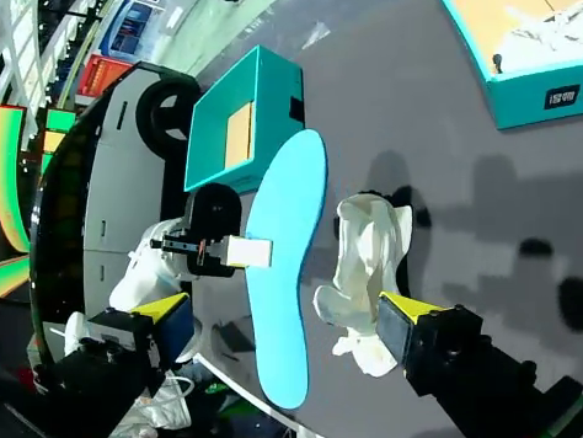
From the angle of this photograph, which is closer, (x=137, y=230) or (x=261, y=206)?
(x=261, y=206)

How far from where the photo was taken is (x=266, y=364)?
208 millimetres

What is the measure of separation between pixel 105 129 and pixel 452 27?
9.254 ft

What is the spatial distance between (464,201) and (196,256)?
0.365 m

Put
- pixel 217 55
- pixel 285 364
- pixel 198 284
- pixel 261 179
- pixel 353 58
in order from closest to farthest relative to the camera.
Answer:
pixel 285 364
pixel 353 58
pixel 261 179
pixel 198 284
pixel 217 55

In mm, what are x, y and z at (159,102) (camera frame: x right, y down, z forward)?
(-1493, -1298, 2464)

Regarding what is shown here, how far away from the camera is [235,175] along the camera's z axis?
0.566m

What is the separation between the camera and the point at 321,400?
474 mm

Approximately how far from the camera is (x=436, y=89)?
1.142ft

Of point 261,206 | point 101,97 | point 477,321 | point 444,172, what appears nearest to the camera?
point 477,321

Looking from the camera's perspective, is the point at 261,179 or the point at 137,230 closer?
the point at 261,179

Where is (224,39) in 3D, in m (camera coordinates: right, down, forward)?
(-0.900, -2.412, 2.846)

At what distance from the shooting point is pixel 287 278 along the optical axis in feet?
0.652

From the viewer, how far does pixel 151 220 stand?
2393 millimetres

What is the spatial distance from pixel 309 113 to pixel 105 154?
7.900 feet

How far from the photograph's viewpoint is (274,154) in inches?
19.91

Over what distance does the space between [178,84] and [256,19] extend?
1213 mm

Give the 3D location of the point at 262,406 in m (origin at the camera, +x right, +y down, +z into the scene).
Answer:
(-0.081, 0.557, 0.623)

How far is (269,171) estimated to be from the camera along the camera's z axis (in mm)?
254

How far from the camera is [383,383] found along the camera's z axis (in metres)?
0.380

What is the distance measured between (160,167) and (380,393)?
274.6 cm

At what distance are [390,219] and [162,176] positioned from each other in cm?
265.0

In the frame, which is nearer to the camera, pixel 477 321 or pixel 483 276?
pixel 477 321
